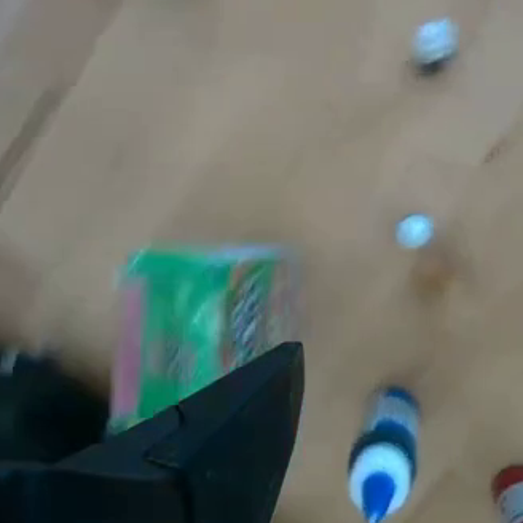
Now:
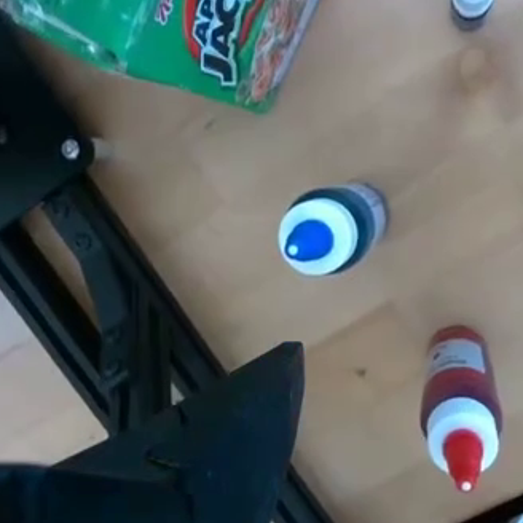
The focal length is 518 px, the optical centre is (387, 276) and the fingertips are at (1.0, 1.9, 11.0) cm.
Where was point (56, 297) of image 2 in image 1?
out of view
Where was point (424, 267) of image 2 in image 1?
[462, 431]
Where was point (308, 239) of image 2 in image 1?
[377, 497]
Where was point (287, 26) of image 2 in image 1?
[284, 308]
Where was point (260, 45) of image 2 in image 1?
[272, 337]
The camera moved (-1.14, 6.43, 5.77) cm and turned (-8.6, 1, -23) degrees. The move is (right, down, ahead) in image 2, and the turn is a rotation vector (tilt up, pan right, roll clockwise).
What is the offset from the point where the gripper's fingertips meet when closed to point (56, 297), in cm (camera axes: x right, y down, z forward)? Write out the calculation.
Same point in image 1: out of view, so can't triangulate
Estimated depth: about 28.9 cm
Right of the camera: about -18.7 cm
Down from the camera: about 1.2 cm
From the fingertips = (right, down, depth) - fingertips = (-18.7, 1.2, 28.9) - (1.0, 1.9, 11.0) = (-19.7, -0.7, 17.9) cm
If I closed now, would that point be between the fingertips? no
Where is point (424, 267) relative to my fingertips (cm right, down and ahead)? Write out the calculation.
Same point in image 1: (462, 431)
Lens distortion: small
Without the rotation = (462, 431) rotated by (8.6, -1, 23) degrees = (402, 365)
Parallax in y = 365 - 267 = 98 px
Pixels from centre = 365 - 276 = 89 px
Depth = (focal length * move down - pixels from centre * move ahead) / parallax = (518 * 6.43 - 89 * 5.77) / 98 = (3330.74 - 513.53) / 98 = 2817.21 / 98 = 28.7 cm
Right of the camera = (x - centre x) * depth / focal length = (424 - 387) * 28.7 / 518 = 2.0 cm
Down from the camera = (y - centre y) * depth / focal length = (267 - 276) * 28.7 / 518 = -0.5 cm
From the fingertips = (right, down, depth) - fingertips = (2.0, -0.5, 28.7) - (1.0, 1.9, 11.0) = (1.0, -2.4, 17.7) cm
If I closed now, would that point be between the fingertips? no
